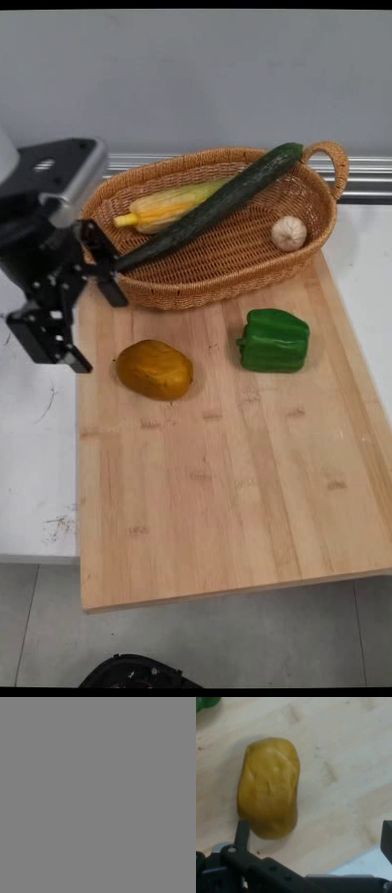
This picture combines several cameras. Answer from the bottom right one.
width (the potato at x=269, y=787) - 5.1 centimeters
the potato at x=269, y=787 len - 9.2 centimeters
